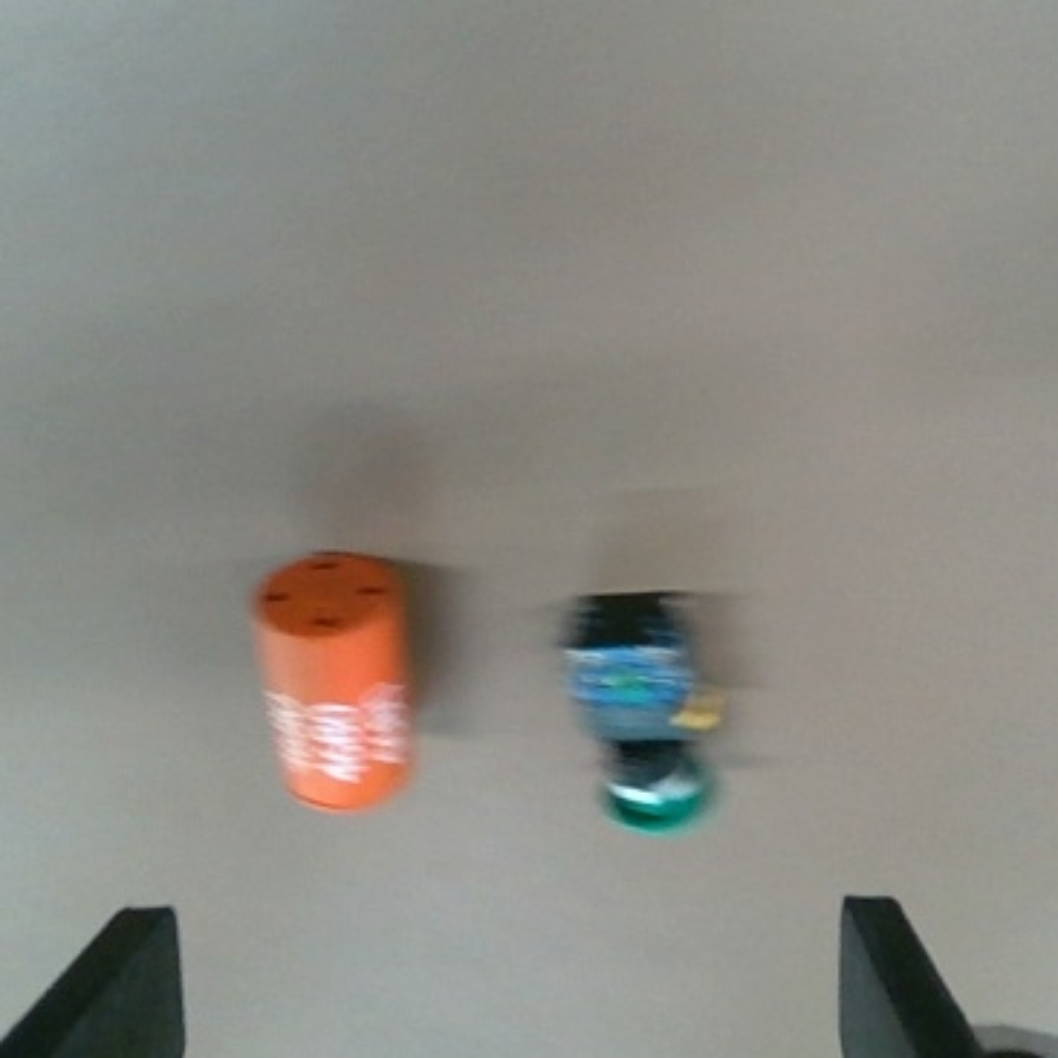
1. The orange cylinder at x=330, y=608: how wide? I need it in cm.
The span of the orange cylinder at x=330, y=608 from edge to edge is 4.6 cm.
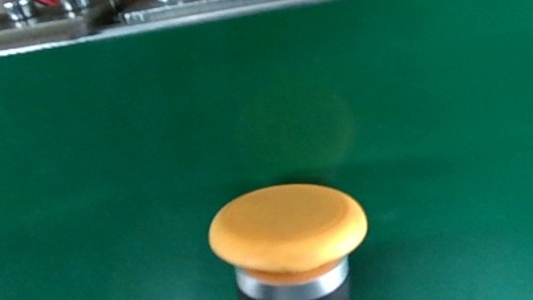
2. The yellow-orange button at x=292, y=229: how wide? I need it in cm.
The span of the yellow-orange button at x=292, y=229 from edge to edge is 4.0 cm.
